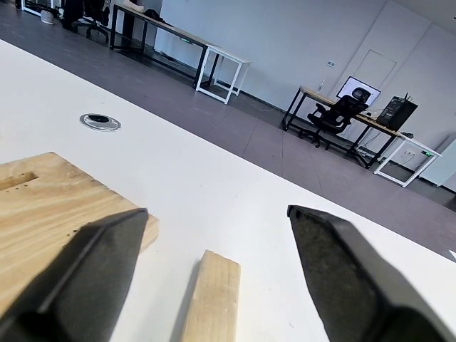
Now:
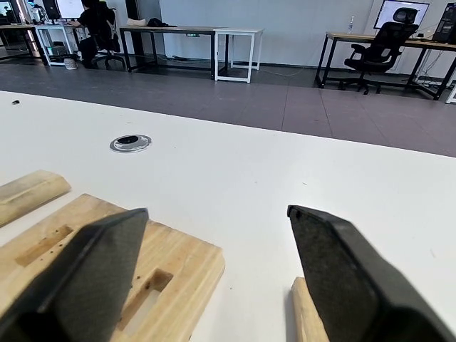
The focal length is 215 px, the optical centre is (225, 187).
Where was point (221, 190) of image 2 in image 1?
[172, 183]
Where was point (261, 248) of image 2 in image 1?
[189, 230]
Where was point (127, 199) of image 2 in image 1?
[87, 167]
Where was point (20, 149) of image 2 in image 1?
out of view
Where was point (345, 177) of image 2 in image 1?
[267, 200]
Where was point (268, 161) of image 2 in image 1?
[215, 172]
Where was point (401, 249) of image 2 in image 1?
[284, 254]
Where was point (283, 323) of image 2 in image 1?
[189, 278]
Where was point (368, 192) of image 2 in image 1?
[277, 213]
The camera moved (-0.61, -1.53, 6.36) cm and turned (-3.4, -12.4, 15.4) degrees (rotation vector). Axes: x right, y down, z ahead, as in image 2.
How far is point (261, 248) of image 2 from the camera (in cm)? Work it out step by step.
Match in image 1: (189, 230)
Lens distortion: small
Corrected for the turn = (189, 230) rotated by (3.4, 12.4, -15.4) degrees = (246, 218)
Disparity in y = 218 - 248 = -30 px
Pixels from centre = 218 - 187 = 31 px
Depth = (focal length · move down - pixels from centre · move ahead) / disparity = (215 · (-1.53) - 31 · 6.36) / (-30) = (-328.95 - 197.16) / (-30) = -526.11 / (-30) = 17.5 cm
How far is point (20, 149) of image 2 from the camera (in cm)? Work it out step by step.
Match in image 1: out of view, so can't triangulate
Estimated depth ≈ 30.3 cm
